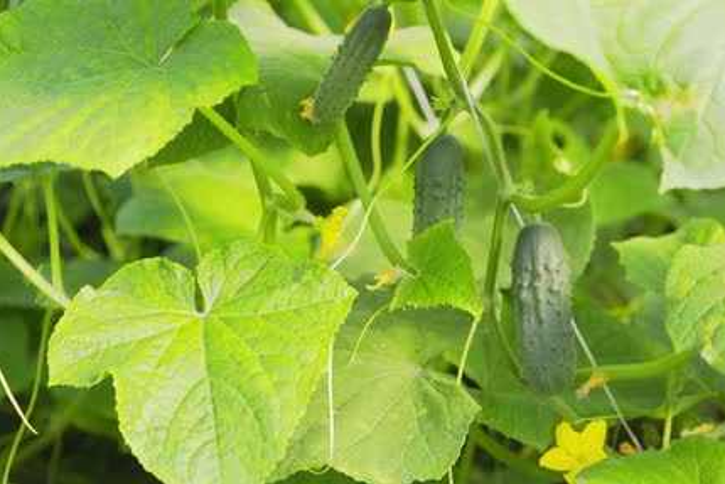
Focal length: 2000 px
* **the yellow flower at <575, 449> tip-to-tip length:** 1.7 inches.
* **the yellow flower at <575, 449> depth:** 45.4 inches.
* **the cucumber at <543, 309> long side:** 3.6 inches.
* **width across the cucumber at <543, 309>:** 1.2 inches.
